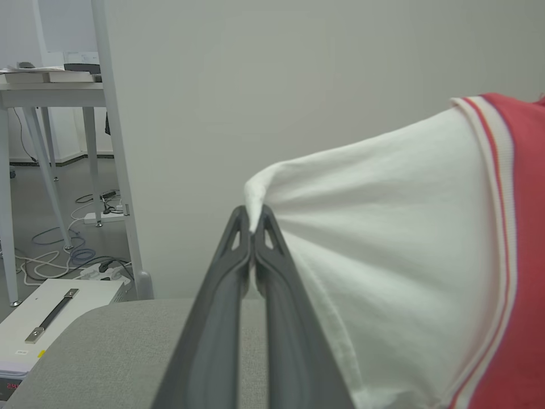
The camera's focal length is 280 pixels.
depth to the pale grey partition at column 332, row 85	0.579 m.
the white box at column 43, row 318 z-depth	0.673 m.
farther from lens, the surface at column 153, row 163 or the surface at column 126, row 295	The surface at column 126, row 295.
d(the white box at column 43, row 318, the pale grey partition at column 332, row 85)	0.930 m.
